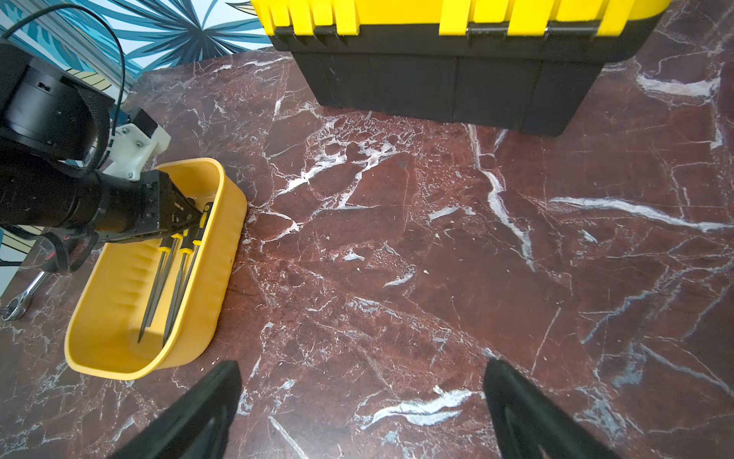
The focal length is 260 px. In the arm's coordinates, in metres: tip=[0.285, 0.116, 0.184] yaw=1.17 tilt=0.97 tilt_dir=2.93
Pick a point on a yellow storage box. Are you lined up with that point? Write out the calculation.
Yellow storage box: at (103, 349)
Going straight down, the gripper lands at: (409, 371)
Gap right in the picture ≈ -0.359 m
Gap up in the picture ≈ 0.019 m
Picture right, in the arm's axes = (cos(yaw), sin(yaw)) = (cos(1.17), sin(1.17)) = (0.390, 0.921)
Picture up, in the arm's axes = (-sin(yaw), cos(yaw)) = (-0.921, 0.390)
Move = gap right * picture right + gap up * picture up = -0.359 * (0.390, 0.921) + 0.019 * (-0.921, 0.390) = (-0.158, -0.323) m
Goal = tip + move = (0.285, 0.116) + (-0.158, -0.323) = (0.127, -0.207) m
Distance to move = sqrt((-0.158)^2 + (-0.323)^2) = 0.360 m
Lined up (within 0.02 m)? 0.360 >= 0.02, so no
